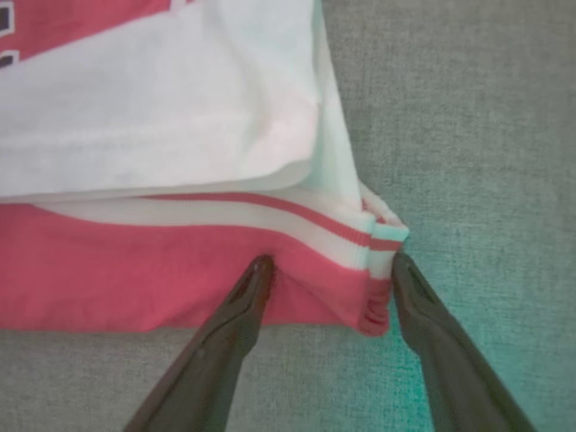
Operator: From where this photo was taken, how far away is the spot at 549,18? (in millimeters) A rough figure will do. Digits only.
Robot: 96
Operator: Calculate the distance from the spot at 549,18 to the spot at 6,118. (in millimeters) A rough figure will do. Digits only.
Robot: 182
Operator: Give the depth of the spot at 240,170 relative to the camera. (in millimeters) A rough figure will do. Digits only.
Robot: 75
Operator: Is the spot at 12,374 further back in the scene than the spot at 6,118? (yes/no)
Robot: Yes.
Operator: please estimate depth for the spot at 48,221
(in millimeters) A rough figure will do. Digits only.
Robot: 105
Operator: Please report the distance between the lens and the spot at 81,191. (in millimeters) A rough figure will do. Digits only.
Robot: 91
